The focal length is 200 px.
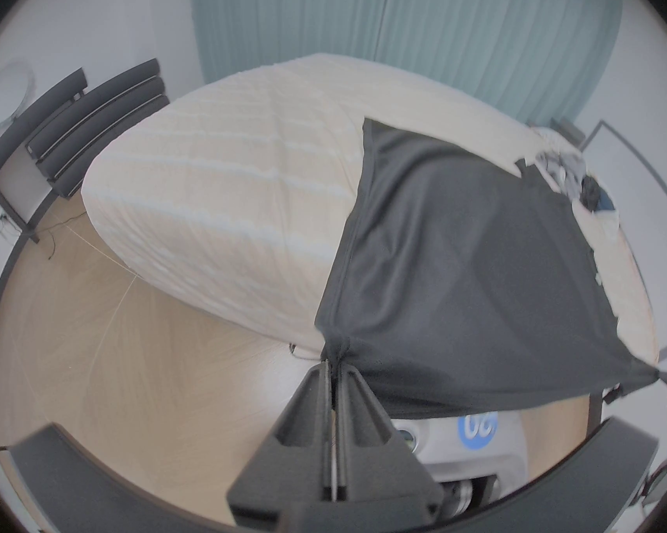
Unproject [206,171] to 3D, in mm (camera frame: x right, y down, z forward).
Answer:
(-162, -121, 217)

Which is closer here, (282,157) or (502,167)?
(282,157)

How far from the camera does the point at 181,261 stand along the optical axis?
24.8 centimetres

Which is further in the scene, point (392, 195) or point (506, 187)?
point (506, 187)

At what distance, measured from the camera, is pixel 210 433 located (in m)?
0.382

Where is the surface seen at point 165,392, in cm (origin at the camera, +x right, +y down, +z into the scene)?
(-47.0, 35.5, 40.6)

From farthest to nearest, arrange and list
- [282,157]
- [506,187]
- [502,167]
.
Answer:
[502,167], [506,187], [282,157]

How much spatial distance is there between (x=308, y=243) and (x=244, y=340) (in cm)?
45.7

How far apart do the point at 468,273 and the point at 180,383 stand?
686 millimetres

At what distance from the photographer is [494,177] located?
29.0cm

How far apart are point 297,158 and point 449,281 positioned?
22.9cm

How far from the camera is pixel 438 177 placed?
0.251 metres

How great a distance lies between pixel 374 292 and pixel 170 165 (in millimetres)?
313

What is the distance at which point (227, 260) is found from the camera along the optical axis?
213 millimetres

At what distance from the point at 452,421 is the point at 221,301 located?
42.8cm

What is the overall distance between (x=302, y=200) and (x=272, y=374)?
0.468 m

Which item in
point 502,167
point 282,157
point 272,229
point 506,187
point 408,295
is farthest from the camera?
point 502,167

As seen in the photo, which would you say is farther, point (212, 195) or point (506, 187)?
point (506, 187)

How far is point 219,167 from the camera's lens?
8.69 inches

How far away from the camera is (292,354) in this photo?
516mm

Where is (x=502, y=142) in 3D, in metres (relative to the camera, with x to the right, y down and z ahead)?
(0.519, -0.378, 0.441)

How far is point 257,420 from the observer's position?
1.383 ft

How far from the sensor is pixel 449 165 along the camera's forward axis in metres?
0.275
